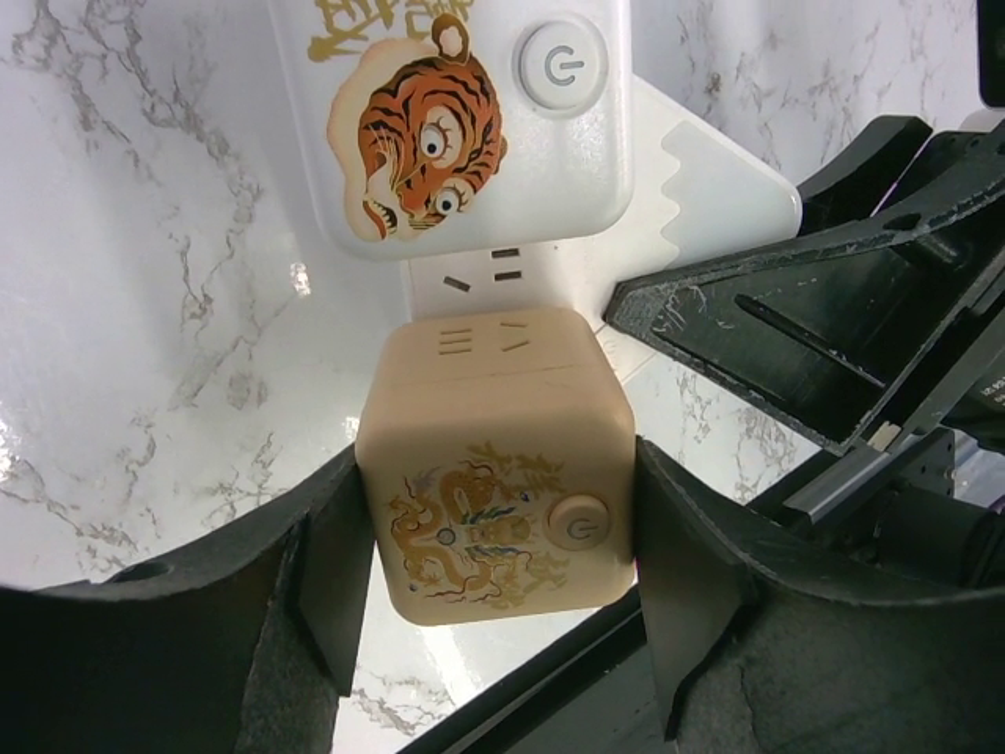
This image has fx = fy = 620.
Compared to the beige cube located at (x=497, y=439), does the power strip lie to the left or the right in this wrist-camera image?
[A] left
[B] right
[B] right
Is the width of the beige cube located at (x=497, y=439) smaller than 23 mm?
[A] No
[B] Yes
[A] No
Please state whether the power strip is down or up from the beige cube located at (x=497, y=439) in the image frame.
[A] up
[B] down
[A] up
